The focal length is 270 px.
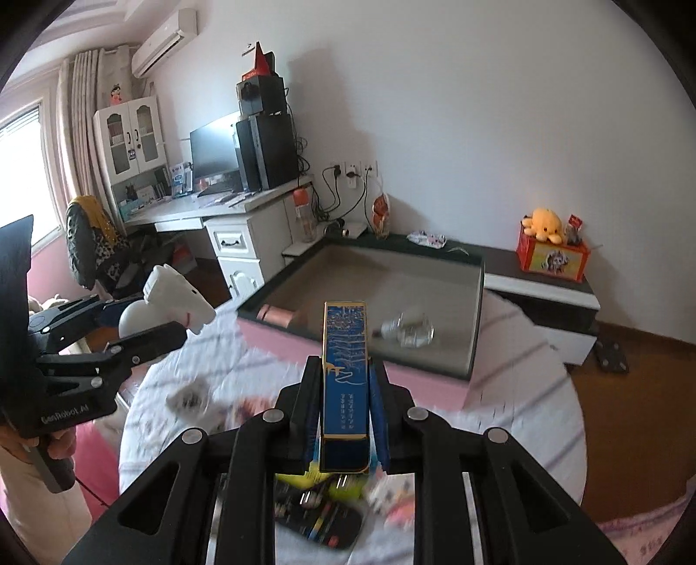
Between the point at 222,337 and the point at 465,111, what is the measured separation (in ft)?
4.00

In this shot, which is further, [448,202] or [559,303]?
[448,202]

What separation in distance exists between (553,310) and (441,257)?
32.64 inches

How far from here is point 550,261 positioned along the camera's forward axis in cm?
86.7

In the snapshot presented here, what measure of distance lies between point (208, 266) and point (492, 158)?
227.6 cm

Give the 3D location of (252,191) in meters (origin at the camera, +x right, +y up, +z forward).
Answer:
(-0.420, 0.503, 1.144)

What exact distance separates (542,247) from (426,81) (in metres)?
0.87

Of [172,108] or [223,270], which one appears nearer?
[223,270]

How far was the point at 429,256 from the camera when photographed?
400 millimetres

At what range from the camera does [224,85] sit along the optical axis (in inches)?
46.68

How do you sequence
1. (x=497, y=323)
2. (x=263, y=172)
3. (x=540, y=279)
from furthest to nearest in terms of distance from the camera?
(x=263, y=172) → (x=540, y=279) → (x=497, y=323)

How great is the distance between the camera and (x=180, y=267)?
6.828ft

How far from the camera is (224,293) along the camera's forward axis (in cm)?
180.1

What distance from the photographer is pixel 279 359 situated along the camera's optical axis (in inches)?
12.45

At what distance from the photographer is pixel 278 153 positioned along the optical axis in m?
1.11

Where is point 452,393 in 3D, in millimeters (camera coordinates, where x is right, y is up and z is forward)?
(99, -87, 217)

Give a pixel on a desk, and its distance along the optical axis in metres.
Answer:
[225,209], 1.007 metres

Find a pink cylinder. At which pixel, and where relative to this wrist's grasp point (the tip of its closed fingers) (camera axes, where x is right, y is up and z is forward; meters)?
(276,314), offset (-0.079, 0.016, 0.179)

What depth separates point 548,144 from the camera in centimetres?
75.7
